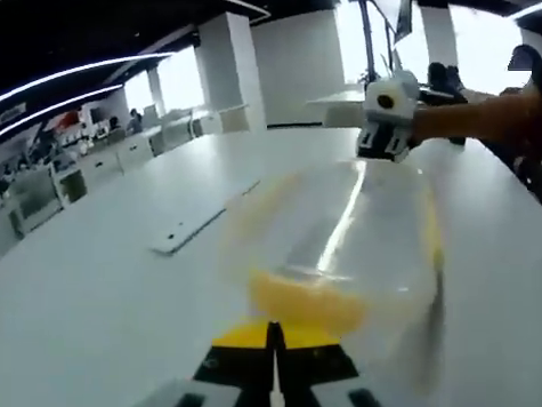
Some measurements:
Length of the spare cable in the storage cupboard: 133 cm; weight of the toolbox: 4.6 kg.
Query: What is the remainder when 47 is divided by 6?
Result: 5
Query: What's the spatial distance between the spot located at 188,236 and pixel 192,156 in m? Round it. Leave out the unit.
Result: 0.5
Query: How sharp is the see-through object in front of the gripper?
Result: Blurry, with motion blur
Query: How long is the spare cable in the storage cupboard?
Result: 133 cm
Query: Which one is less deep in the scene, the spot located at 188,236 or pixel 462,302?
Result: pixel 462,302
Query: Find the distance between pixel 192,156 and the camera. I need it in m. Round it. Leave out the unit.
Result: 0.8
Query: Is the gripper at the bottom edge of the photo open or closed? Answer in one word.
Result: Closed
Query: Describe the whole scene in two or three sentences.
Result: A gripper points over a large white table towards a blurry, see-through plastic object with yellowish parts. Another gripper device reaches in from the right, next to a person's arm. Behind the table is an office-like room with desks, people, bright windows and strip lights on a dark ceiling.
